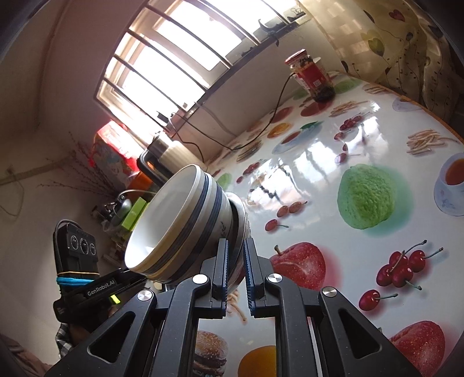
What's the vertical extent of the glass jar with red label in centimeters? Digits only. 12.5
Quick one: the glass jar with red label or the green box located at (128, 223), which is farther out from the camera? green box
